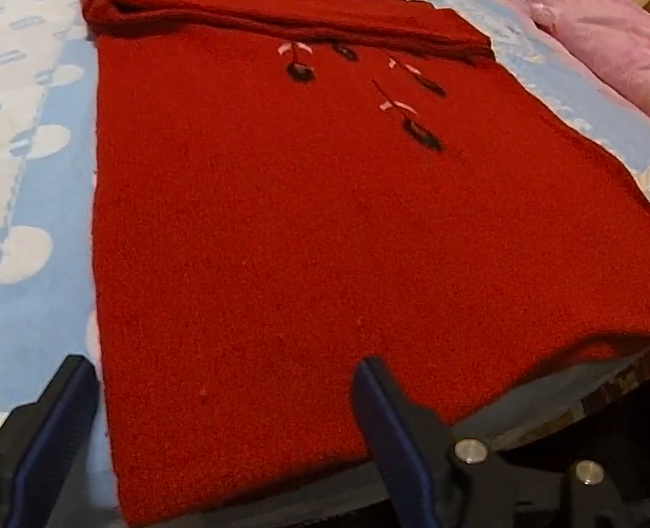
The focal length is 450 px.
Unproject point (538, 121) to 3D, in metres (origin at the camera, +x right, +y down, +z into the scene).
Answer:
(0.174, -0.107, 0.309)

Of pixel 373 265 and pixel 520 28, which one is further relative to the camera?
pixel 520 28

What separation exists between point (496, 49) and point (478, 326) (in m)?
0.50

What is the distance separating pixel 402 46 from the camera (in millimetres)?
341

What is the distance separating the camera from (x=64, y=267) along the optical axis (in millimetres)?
127

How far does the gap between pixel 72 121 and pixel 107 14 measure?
0.11 metres

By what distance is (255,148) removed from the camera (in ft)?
0.61

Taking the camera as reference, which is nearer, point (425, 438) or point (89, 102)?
point (425, 438)

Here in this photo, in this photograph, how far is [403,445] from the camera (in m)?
0.08

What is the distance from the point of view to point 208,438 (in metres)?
0.10

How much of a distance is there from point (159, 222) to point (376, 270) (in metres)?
0.08

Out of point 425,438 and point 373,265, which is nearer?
point 425,438

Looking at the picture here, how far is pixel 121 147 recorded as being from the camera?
16.5 cm

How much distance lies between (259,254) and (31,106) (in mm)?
154

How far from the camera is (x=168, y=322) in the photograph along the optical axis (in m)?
0.12

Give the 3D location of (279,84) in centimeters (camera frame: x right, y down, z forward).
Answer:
(-2.3, -10.2, 23.7)

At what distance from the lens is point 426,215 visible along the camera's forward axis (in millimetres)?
181

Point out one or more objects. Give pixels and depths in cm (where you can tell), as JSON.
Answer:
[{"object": "pink pillow", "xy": [649, 74]}, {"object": "red knitted sweater", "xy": [294, 205], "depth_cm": 16.5}]
